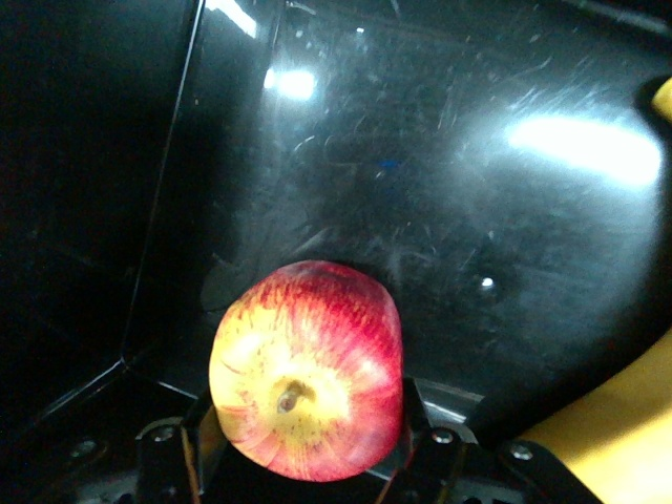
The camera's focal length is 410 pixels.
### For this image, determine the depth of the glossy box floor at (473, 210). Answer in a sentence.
The depth of the glossy box floor at (473, 210) is 16.2 cm.

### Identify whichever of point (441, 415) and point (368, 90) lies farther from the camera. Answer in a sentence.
When point (441, 415) and point (368, 90) are compared by camera distance, the farther is point (441, 415).

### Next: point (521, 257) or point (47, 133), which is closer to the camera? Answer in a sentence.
Comparing point (521, 257) with point (47, 133), the nearer to the camera is point (47, 133).

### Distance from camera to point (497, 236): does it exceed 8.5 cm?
yes

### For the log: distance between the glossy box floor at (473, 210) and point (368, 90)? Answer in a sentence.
The actual distance between the glossy box floor at (473, 210) and point (368, 90) is close to 6.3 cm.

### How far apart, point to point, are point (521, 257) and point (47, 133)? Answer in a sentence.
Point (521, 257) and point (47, 133) sit about 17.0 cm from each other.

